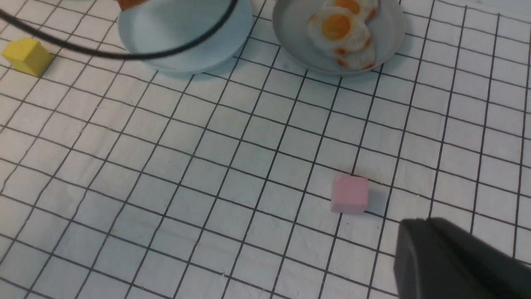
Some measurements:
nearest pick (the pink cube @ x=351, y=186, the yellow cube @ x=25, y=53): the pink cube
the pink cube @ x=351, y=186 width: 3.8 cm
